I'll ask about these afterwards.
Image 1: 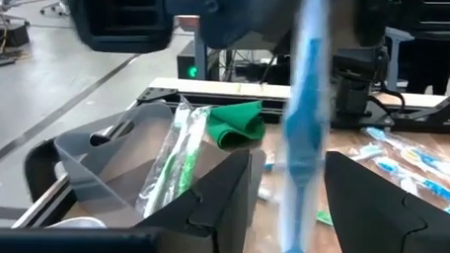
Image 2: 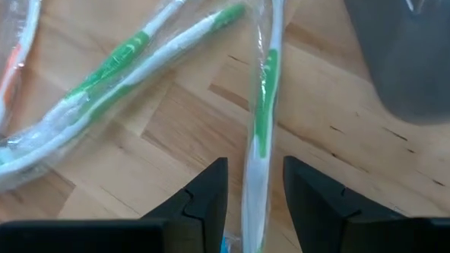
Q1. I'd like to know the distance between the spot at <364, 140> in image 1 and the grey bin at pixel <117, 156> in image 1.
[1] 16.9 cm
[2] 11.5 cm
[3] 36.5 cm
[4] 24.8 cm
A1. [3]

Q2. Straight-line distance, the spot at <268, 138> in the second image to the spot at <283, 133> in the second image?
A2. 1.0 cm

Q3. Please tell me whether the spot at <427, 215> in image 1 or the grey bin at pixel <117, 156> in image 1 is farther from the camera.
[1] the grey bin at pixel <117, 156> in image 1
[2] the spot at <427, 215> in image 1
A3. [1]

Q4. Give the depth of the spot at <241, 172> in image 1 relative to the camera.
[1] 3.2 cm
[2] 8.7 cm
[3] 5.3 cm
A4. [2]

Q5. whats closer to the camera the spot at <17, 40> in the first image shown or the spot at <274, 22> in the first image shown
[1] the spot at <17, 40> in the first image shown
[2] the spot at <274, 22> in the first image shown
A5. [2]

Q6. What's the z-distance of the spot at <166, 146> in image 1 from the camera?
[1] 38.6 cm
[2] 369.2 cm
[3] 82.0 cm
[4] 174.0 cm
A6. [1]

